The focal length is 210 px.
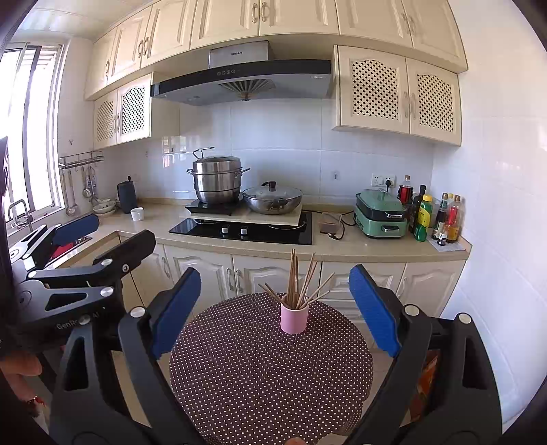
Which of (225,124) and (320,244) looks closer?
(320,244)

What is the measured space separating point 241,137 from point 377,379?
1744 mm

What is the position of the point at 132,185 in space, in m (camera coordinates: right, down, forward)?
(-1.093, -0.200, 1.352)

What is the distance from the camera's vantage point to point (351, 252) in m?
0.841

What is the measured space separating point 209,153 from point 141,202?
80.2 cm

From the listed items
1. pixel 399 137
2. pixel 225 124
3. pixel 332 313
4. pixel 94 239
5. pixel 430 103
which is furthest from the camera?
pixel 225 124

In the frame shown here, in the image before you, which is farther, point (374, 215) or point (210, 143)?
point (210, 143)

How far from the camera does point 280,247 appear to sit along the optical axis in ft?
2.950

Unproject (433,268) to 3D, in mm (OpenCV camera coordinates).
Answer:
(764, 275, 778)

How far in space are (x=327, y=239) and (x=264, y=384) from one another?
2.305 ft

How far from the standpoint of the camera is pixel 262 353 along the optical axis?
1.583 ft

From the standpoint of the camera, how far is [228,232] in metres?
1.039

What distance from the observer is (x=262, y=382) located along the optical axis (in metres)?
0.393

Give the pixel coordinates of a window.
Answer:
(30,136)

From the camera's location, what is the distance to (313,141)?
1248mm

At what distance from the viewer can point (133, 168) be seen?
1.543 m

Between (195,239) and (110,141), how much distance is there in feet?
3.537

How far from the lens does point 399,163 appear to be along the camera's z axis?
1179 mm
